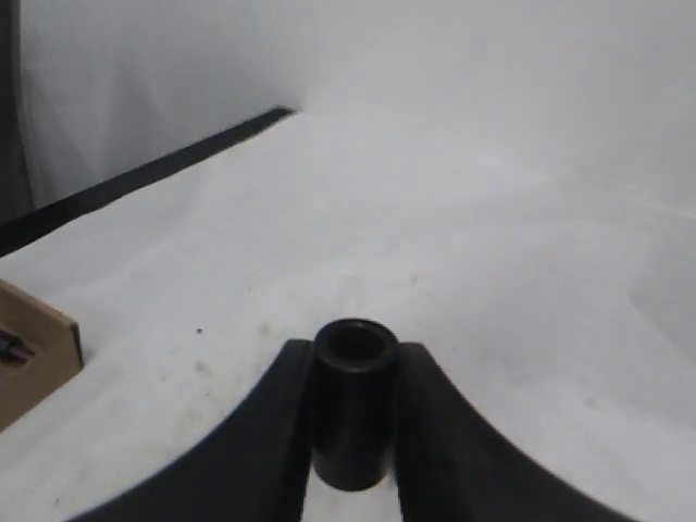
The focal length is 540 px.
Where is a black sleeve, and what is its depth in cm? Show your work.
Position in the image: (355, 407)
Endpoints: (343, 491), (359, 318)
Size in the image = sqrt((359 - 343)**2 + (491 - 318)**2) = 174 px
Physical size ~ 3.6 cm
Depth = focal length * physical size / size in the image = 540 * 3.6 / 174 = 11.2 cm
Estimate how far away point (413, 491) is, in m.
0.092
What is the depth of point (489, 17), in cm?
67.8
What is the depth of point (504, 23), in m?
0.673
